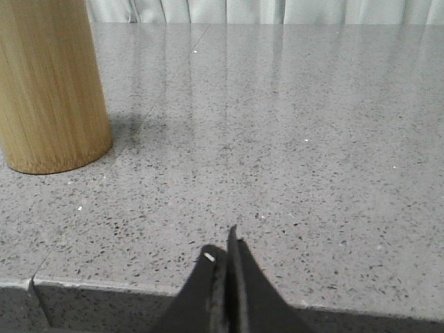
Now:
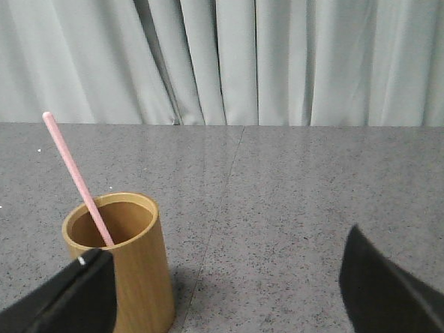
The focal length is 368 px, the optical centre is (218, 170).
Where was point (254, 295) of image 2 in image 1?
[212, 131]
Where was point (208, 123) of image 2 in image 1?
[169, 20]
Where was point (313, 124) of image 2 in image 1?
[286, 22]
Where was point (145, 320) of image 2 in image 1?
[64, 124]
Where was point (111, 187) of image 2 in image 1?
hidden
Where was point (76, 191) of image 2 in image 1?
hidden
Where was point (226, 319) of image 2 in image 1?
[175, 148]
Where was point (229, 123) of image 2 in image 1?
[193, 20]
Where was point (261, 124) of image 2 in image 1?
[229, 21]
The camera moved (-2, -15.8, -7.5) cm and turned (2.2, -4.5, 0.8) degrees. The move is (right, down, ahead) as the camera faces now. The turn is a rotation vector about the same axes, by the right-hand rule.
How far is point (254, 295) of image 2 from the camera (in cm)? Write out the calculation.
In image 1: (212, 131)
Lens distortion: small
Without the rotation = (212, 131) rotated by (-2.2, 4.5, -0.8) degrees = (240, 145)
Disparity in y = 145 − 295 = -150 px
Pixels from centre = 145 − 170 = -25 px
Depth = (focal length × move down − pixels from centre × move ahead) ÷ disparity = (368 × (-15.8) − (-25) × (-7.5)) ÷ (-150) = (-5814.4 − 187.5) ÷ (-150) = -6001.9 ÷ (-150) = 40.0 cm
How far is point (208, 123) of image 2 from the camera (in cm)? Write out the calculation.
In image 1: (169, 20)
Lens distortion: small
Without the rotation = (169, 20) rotated by (-2.2, 4.5, -0.8) degrees = (197, 38)
Disparity in y = 38 − 123 = -85 px
Pixels from centre = 38 − 170 = -132 px
Depth = (focal length × move down − pixels from centre × move ahead) ÷ disparity = (368 × (-15.8) − (-132) × (-7.5)) ÷ (-85) = (-5814.4 − 990) ÷ (-85) = -6804.4 ÷ (-85) = 80.1 cm
